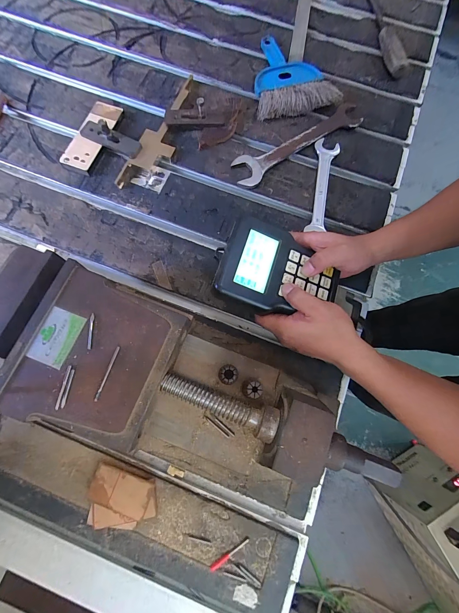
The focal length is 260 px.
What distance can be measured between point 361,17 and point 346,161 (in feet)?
1.203

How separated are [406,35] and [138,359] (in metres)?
0.775

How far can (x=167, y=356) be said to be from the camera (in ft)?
0.783

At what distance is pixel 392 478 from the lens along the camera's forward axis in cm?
22.6

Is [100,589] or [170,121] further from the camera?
[170,121]

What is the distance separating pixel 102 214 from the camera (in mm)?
391

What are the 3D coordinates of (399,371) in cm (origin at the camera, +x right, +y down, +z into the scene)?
(17.7, 6.8, 26.7)

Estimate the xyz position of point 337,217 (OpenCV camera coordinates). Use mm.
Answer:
(168, -138, 398)

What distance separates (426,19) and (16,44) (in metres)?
0.794

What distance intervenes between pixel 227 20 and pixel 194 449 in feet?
2.484

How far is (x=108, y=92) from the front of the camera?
449 mm

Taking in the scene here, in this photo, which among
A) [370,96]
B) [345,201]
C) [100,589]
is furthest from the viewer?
[370,96]

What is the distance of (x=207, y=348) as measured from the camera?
27.7 centimetres

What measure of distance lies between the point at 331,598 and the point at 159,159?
4.449 feet

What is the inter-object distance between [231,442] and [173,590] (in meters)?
0.188

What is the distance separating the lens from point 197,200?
0.400m

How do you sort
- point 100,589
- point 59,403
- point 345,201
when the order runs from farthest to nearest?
point 345,201, point 100,589, point 59,403

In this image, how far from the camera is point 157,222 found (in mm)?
392

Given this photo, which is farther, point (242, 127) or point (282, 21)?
point (282, 21)

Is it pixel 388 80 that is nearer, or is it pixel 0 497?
pixel 0 497

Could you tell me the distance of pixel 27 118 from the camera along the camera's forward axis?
0.435 metres

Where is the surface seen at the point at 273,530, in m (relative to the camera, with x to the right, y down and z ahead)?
(0.050, 0.255, 0.291)

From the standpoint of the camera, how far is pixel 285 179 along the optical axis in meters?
0.412
